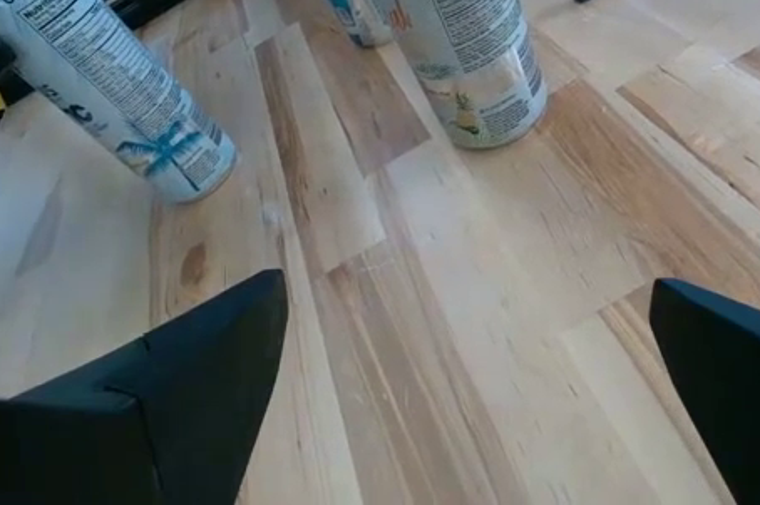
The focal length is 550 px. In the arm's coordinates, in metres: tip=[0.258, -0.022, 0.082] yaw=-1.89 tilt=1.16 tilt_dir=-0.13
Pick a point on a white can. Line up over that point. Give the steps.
White can: at (24, 0)
Spot straight below the gripper: (579, 451)
Gap right in the image ≈ -0.194 m
Gap up in the image ≈ 0.178 m
Image right, in the arm's axes = (cos(yaw), sin(yaw)) = (cos(-1.89), sin(-1.89)) = (-0.314, -0.949)
Image up, in the arm's axes = (-sin(yaw), cos(yaw)) = (0.949, -0.314)
Move = gap right × image right + gap up × image up = -0.194 × (-0.314, -0.949) + 0.178 × (0.949, -0.314) = (0.230, 0.128) m
Goal = tip + move = (0.258, -0.022) + (0.230, 0.128) = (0.488, 0.106) m
Length of the move = √(0.230² + 0.128²) = 0.263 m
Lined up before the move (within 0.02 m)? 0.263 ≥ 0.02, so no
